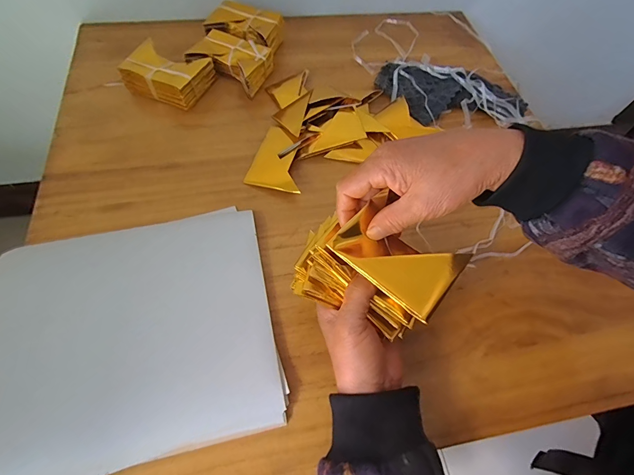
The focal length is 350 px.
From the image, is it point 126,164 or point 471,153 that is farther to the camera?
point 126,164

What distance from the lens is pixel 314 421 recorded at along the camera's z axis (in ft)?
0.998

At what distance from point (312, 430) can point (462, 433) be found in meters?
0.135

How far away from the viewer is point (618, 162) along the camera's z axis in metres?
0.221

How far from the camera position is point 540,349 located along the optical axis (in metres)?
0.349

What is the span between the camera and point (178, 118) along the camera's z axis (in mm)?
474

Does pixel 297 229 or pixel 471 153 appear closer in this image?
pixel 471 153

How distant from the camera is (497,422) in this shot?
31.3 centimetres

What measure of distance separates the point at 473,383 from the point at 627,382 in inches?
6.14

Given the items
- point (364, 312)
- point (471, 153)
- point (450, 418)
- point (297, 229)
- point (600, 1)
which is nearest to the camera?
point (471, 153)

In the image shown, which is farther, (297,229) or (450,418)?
(297,229)

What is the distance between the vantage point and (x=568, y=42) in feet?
3.012

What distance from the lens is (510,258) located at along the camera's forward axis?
392 millimetres

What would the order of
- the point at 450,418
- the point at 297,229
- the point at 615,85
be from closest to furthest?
the point at 450,418, the point at 297,229, the point at 615,85

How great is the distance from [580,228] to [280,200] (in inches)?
11.52

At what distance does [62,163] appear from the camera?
420 mm

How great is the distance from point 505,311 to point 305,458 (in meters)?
0.245

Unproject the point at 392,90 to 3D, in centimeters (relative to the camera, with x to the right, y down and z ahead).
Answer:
(11.3, -22.0, 51.8)

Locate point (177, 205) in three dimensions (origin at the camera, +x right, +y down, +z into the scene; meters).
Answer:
(-0.163, -0.037, 0.405)

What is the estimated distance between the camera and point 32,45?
0.800m

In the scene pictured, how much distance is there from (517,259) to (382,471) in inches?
10.91

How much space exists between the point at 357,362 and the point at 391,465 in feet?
0.230

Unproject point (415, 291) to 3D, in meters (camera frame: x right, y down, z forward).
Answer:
(0.076, 0.042, 0.268)
